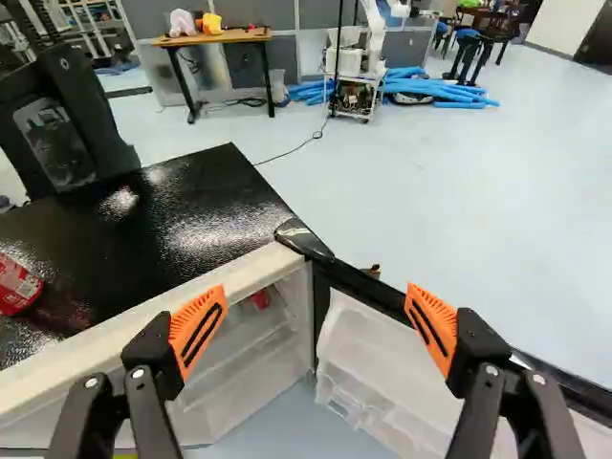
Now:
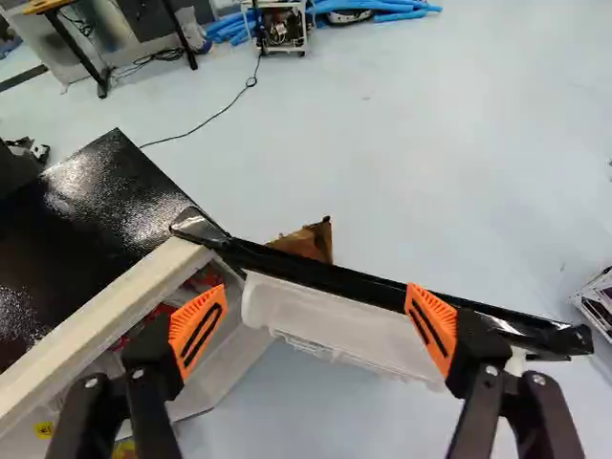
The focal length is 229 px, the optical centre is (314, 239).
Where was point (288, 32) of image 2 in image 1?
[358, 102]
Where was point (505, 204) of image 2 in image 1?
[560, 295]
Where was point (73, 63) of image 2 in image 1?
[173, 91]
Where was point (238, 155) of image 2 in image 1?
[293, 192]
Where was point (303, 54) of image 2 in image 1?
[367, 121]
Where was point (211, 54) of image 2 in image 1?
[288, 109]
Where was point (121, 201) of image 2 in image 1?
[230, 200]
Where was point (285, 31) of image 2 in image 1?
[356, 101]
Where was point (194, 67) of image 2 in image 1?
[271, 115]
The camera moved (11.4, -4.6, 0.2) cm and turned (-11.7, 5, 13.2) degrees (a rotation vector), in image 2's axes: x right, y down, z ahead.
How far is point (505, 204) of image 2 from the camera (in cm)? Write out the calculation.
Same point in image 1: (560, 295)
Lens distortion: too large to triangulate
Depth: about 128.4 cm
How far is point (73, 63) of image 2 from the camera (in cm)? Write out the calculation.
Same point in image 1: (173, 91)
Lens distortion: too large to triangulate
Depth: about 221.9 cm
